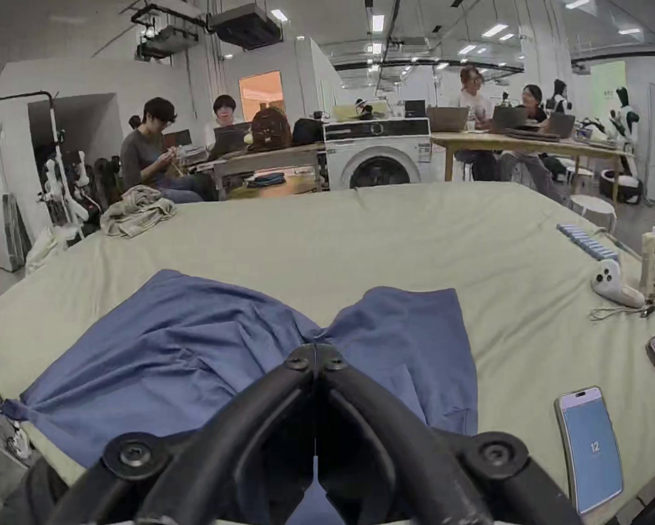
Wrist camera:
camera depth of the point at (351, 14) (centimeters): 418
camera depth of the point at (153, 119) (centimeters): 136
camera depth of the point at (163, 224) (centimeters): 88
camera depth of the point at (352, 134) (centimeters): 127
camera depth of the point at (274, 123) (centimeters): 134
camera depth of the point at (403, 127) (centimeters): 122
